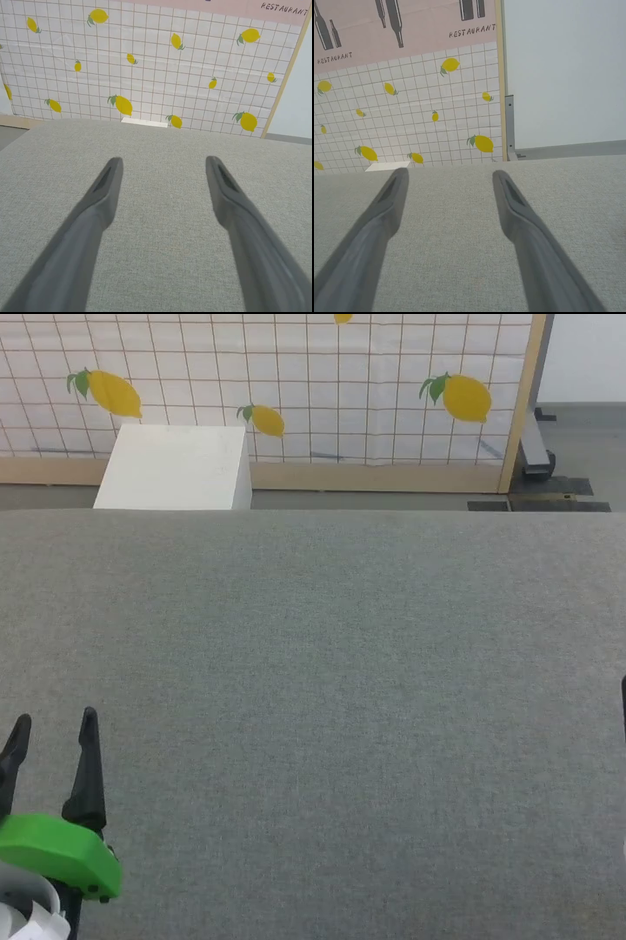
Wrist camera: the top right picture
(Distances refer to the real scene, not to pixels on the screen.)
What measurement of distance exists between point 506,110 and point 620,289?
91.6 cm

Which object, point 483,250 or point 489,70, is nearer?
point 483,250

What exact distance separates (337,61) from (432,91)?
1.431ft

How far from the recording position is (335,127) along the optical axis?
100.3 centimetres

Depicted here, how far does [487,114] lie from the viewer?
94.0 centimetres

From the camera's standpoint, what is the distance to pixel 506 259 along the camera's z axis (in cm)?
25.9

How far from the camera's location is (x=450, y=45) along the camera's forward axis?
2.718 ft

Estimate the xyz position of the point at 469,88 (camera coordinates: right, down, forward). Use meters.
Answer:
(-0.004, -0.281, 0.896)

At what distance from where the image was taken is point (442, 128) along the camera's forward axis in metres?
0.978

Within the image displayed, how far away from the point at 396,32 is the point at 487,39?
0.356 metres

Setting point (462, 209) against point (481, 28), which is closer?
point (462, 209)

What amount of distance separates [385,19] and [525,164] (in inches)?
30.41

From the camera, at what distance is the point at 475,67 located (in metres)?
0.861

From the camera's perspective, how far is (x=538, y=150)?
1.207 metres

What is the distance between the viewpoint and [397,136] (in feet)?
3.313

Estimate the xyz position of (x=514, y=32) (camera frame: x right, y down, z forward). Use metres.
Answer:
(0.197, -0.542, 0.967)

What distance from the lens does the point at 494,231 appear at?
297mm

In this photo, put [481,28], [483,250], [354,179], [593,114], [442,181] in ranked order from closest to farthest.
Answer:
[483,250] < [442,181] < [354,179] < [481,28] < [593,114]

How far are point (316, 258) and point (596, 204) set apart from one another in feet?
1.346

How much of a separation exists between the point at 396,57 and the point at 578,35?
77.9cm

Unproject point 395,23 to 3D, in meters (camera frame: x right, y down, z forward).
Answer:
(-0.289, -0.518, 0.799)

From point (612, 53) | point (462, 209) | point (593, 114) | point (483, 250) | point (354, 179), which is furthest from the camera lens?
point (593, 114)

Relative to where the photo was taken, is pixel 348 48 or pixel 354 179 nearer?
pixel 354 179
